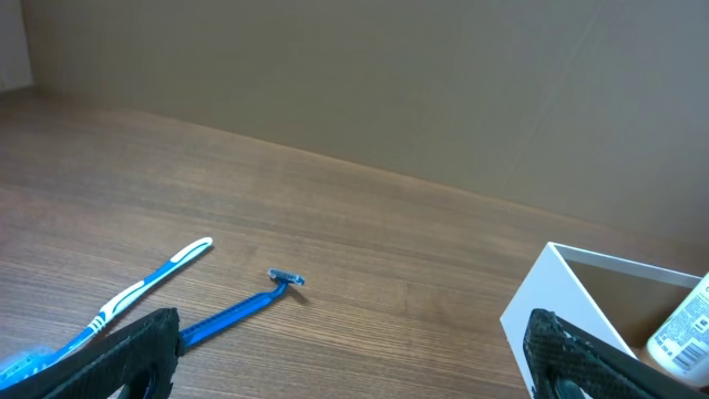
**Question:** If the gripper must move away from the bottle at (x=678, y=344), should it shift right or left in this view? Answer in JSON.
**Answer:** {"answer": "left"}

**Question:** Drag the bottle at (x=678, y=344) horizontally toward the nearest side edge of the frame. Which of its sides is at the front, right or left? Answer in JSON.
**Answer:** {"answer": "right"}

